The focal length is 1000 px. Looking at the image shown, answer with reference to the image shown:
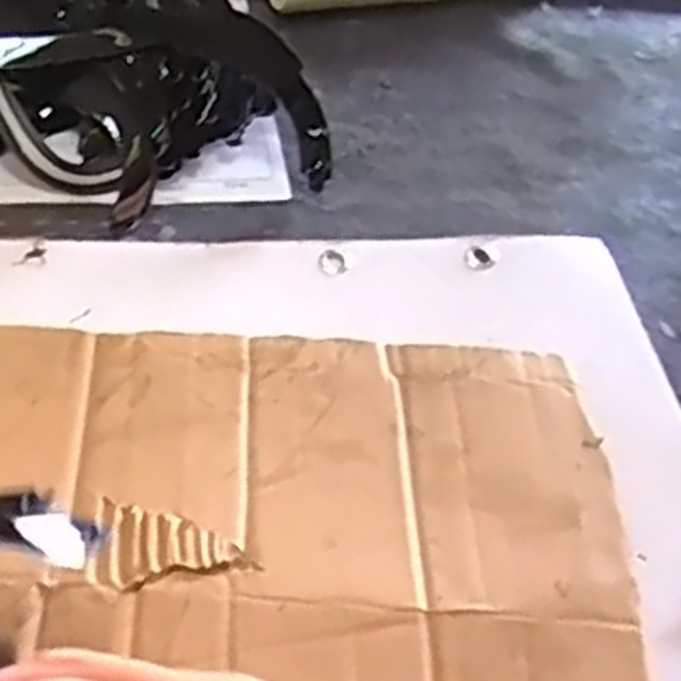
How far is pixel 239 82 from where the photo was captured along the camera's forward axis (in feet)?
1.87

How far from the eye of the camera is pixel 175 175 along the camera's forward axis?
0.56m

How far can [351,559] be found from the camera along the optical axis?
1.431 feet

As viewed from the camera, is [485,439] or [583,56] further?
[583,56]

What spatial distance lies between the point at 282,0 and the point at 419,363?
0.32 metres

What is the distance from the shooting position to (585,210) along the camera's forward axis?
60.3 cm

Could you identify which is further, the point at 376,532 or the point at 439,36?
the point at 439,36

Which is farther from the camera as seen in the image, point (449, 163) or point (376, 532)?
point (449, 163)

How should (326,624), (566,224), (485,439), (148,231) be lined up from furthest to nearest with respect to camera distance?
(566,224) > (148,231) > (485,439) > (326,624)

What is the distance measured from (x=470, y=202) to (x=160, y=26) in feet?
0.68

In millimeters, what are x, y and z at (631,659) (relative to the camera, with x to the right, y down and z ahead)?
(112, 124, 434)

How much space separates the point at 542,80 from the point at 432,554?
0.38 meters

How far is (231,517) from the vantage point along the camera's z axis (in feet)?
1.43

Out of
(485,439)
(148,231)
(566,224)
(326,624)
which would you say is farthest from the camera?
(566,224)

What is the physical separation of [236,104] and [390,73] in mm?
138

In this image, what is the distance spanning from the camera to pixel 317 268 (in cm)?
54.6

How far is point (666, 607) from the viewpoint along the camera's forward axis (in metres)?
0.46

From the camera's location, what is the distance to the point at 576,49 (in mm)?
729

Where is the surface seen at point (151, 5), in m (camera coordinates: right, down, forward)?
(-0.108, -0.193, 0.555)

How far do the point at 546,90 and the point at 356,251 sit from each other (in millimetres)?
225

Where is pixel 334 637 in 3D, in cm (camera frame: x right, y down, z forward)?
(-0.4, 11.6, 41.6)

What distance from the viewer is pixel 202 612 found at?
16.03 inches

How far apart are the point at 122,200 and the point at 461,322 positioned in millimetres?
195
